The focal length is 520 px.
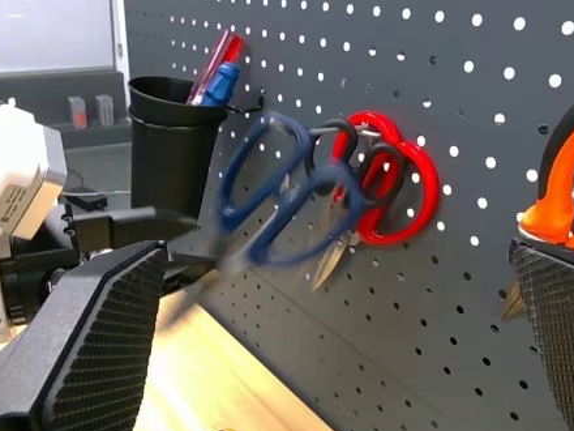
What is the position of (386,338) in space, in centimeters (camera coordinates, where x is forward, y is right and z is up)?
(40.0, 7.8, -9.6)

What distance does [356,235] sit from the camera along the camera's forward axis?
1.250ft

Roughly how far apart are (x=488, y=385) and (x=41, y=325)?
0.32m

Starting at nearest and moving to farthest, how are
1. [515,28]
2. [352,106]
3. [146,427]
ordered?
[515,28] → [352,106] → [146,427]

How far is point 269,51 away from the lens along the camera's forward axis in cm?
42.1

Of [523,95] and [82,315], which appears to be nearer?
[82,315]

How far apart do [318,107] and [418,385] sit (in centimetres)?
22.2

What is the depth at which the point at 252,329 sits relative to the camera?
581 millimetres

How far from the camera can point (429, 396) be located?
14.95 inches

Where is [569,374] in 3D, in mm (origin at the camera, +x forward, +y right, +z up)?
(86, 48, -27)

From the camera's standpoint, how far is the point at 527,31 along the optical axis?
0.24 metres

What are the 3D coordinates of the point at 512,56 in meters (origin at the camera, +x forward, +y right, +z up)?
(0.255, 0.113, 0.080)

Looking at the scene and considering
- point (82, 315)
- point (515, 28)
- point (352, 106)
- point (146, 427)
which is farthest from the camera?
point (146, 427)

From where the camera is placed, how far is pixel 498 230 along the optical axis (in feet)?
0.93

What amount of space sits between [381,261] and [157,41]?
397 mm

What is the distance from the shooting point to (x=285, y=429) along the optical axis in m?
0.45

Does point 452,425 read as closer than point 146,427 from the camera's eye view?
Yes

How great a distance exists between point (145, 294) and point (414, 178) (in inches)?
10.14

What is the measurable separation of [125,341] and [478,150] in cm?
24.7

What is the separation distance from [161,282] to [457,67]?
0.23m

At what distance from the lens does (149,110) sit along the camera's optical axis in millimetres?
406

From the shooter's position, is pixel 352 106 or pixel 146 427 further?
pixel 146 427

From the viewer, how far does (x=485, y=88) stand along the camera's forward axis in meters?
0.27
